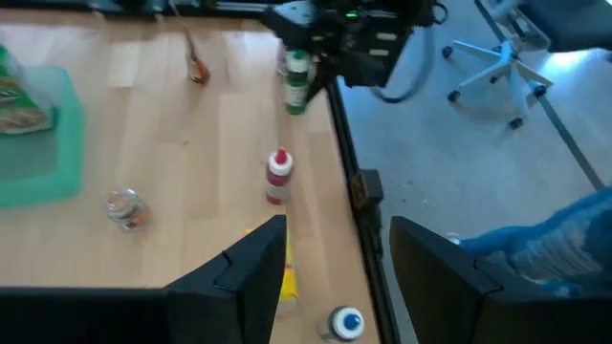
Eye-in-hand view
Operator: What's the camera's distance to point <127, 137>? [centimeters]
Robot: Its depth is about 46.7 centimeters.
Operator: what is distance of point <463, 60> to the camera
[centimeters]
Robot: Looks like 201.1 centimeters.
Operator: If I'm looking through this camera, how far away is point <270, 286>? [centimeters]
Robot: It's roughly 8.1 centimeters from the lens.
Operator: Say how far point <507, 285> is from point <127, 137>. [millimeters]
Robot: I'd say 520 millimeters.
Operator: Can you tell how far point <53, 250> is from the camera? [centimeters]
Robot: Roughly 37.5 centimeters.
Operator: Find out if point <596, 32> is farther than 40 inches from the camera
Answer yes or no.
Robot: Yes
